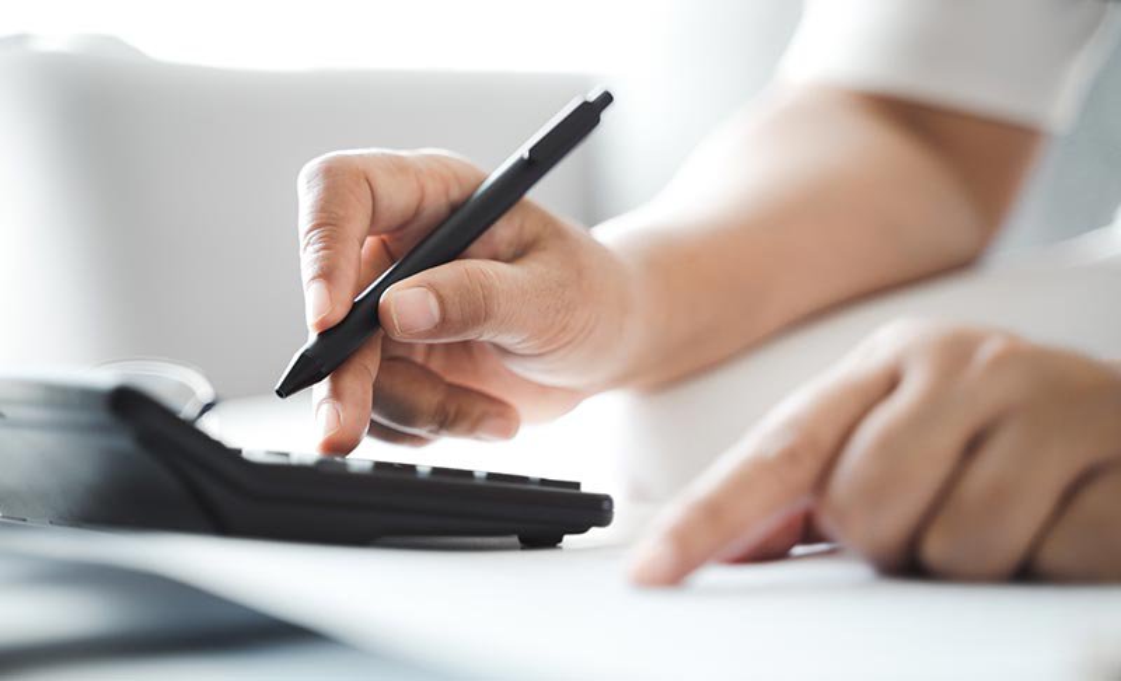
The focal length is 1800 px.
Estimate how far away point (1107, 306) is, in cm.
61.6
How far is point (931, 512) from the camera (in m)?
0.381
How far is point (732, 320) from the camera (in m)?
0.661
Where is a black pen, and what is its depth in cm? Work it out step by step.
Pixel: (447, 238)
Opposite edges: (276, 393), (610, 93)
Apparent size = sqrt((610 - 276)^2 + (393 - 93)^2) = 449 px
Real size ≈ 13.5 cm
Distance = focal length * real size / apparent size = 1800 * 13.5 / 449 = 54.1 cm
